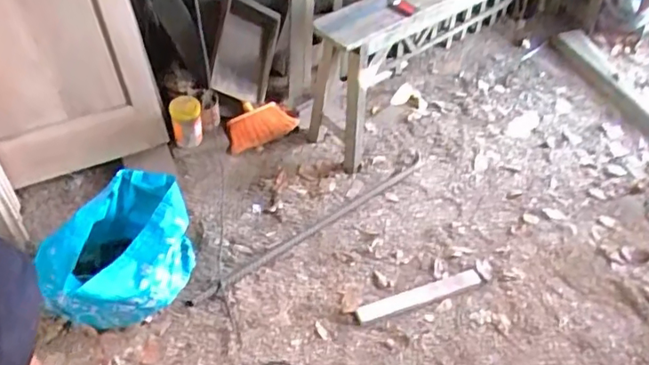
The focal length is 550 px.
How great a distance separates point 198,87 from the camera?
1879mm

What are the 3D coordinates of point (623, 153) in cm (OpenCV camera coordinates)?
(121.2, -11.7, 222.7)

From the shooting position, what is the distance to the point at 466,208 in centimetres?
189.5

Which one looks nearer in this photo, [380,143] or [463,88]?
[380,143]

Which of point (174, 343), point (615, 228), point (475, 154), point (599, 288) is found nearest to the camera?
point (174, 343)

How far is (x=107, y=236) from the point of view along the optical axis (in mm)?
1526

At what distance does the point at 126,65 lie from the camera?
1.61m

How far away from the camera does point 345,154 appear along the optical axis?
6.628 feet

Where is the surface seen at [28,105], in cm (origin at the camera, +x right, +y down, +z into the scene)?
(-85.6, -22.3, 159.2)

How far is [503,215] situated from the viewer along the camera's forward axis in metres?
1.89

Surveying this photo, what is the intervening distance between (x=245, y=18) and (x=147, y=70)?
0.49 m

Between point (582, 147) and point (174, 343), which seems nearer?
point (174, 343)

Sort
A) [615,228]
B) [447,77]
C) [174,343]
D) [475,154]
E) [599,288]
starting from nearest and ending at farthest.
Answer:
[174,343]
[599,288]
[615,228]
[475,154]
[447,77]

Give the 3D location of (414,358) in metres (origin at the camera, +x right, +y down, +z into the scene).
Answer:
(0.241, 0.468, 1.466)

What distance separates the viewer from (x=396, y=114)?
2.32 metres

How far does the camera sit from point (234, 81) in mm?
2033

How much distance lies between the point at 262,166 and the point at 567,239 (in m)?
1.05

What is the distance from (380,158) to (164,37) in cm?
85.9

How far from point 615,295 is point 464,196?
1.845 feet

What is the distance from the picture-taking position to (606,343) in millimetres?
1528

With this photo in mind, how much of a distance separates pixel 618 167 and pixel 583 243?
0.50m

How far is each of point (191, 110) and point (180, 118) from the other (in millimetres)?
48

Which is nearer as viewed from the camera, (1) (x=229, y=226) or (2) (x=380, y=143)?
(1) (x=229, y=226)
